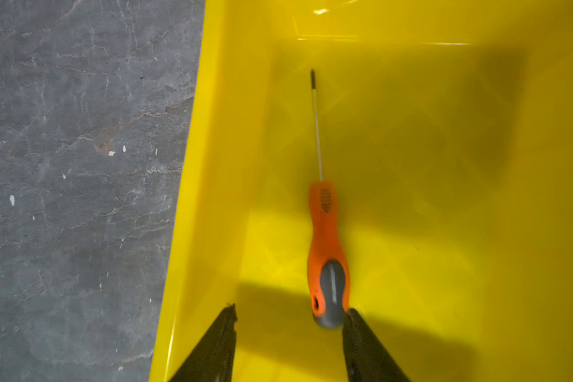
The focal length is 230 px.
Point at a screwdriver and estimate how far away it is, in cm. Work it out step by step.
Pixel: (327, 260)
Opposite edges: (312, 69), (332, 328)
Apparent size = √((332 − 312)² + (328 − 69)²) = 260 px
Actual size ≈ 15.5 cm
Distance = focal length × actual size / apparent size = 230 × 15.5 / 260 = 13.7 cm
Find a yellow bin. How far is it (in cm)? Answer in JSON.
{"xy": [475, 80], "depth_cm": 14.0}
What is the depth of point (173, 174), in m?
0.190
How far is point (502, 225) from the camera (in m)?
0.138
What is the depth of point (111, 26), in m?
0.203
